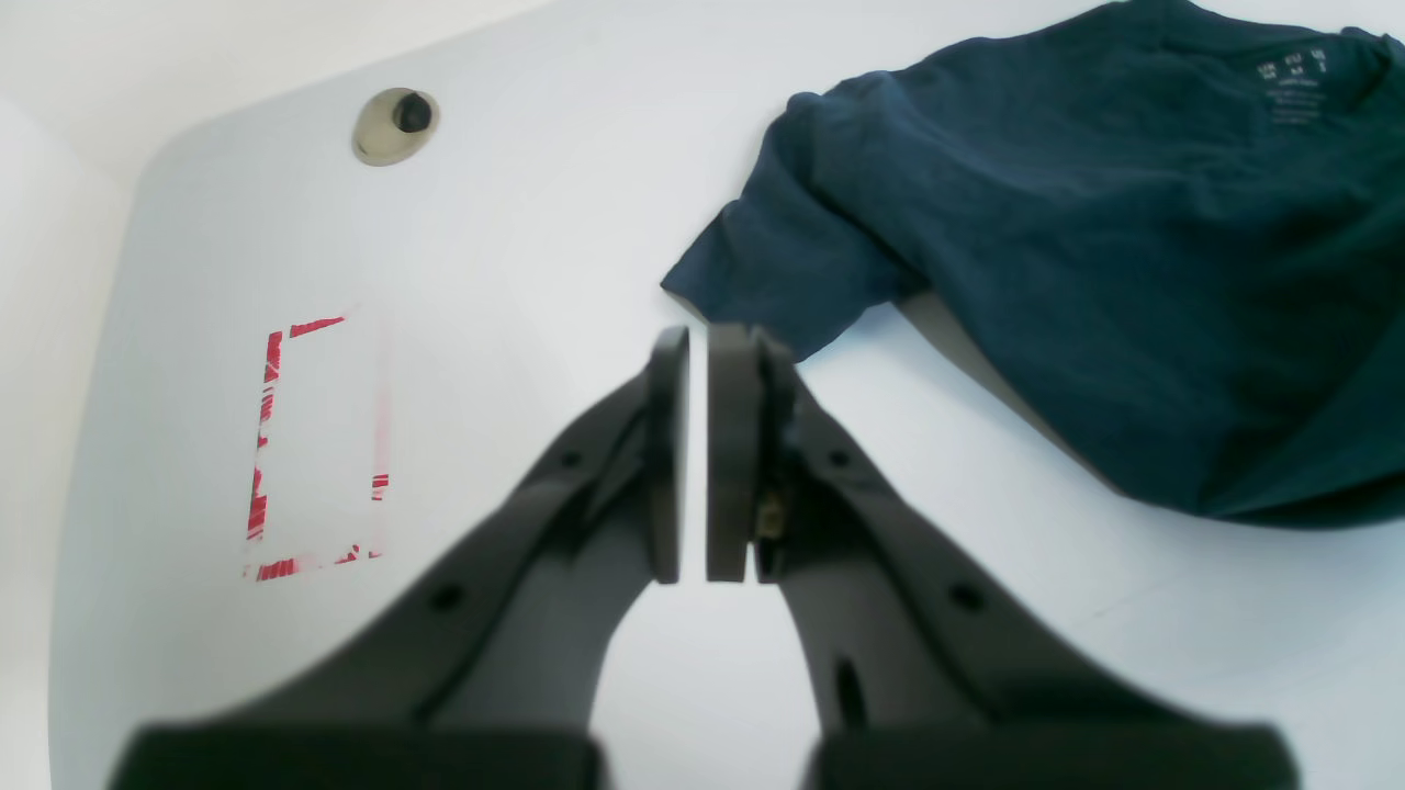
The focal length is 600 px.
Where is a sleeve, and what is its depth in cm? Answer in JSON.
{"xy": [783, 270], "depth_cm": 29.1}
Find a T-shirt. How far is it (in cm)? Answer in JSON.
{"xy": [1120, 171], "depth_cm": 28.3}
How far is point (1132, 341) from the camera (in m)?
0.25
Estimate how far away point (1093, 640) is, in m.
0.23
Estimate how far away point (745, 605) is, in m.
0.26
